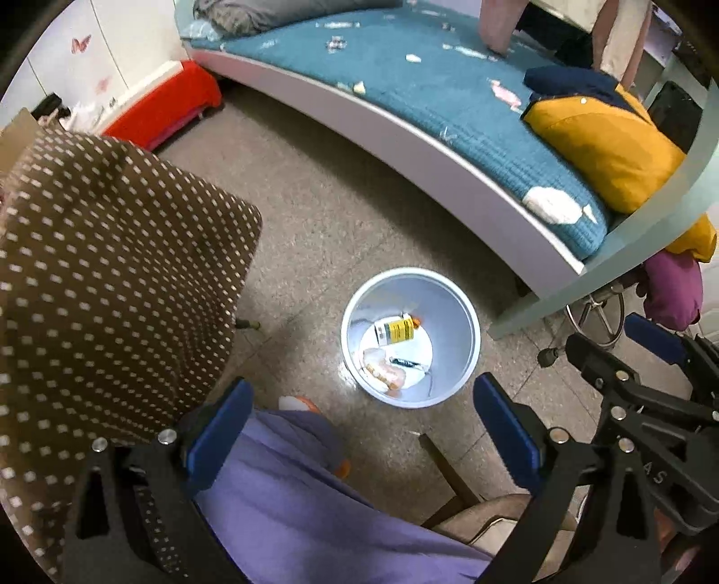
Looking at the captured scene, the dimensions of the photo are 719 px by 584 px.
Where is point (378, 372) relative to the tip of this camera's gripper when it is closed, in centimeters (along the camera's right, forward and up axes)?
(3.6, 52.4, -13.9)

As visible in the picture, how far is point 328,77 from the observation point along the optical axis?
0.47m

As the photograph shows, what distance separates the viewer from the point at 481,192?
0.41 meters

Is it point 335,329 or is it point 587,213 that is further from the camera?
point 335,329

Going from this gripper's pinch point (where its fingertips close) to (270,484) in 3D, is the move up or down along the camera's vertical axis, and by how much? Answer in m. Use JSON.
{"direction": "down", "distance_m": 0.132}

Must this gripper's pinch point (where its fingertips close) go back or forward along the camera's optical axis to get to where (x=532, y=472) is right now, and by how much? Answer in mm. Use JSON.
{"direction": "back", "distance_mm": 74}

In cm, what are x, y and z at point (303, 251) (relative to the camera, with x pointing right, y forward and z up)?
(-17.6, 79.2, 14.3)

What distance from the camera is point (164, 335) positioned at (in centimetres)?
16.3

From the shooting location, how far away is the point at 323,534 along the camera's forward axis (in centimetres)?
16.6

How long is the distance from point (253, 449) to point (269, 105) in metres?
1.39

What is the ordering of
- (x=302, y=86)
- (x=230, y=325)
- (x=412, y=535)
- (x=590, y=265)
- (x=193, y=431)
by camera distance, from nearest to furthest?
(x=193, y=431), (x=412, y=535), (x=230, y=325), (x=590, y=265), (x=302, y=86)

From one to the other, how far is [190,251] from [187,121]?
4.388 feet

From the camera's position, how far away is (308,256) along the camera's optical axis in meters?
0.79

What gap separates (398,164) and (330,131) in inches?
23.98

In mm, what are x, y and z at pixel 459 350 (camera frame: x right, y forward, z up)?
(197, 535, -101)

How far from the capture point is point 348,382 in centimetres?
68.5

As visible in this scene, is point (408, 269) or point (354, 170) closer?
point (408, 269)

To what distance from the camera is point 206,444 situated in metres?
0.07

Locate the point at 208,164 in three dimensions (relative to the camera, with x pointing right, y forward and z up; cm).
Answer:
(-64.7, 92.6, 57.2)

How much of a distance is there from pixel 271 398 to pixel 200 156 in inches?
41.38

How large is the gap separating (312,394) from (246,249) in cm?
49.6

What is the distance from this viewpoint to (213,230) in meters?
0.23

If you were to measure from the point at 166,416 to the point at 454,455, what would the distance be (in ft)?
2.23

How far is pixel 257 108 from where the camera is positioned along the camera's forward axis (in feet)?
3.39

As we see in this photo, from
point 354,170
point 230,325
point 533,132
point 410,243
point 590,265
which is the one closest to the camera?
point 230,325

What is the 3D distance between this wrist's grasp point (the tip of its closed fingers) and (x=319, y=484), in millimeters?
171

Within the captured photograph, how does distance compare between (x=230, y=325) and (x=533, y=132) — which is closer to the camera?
(x=230, y=325)
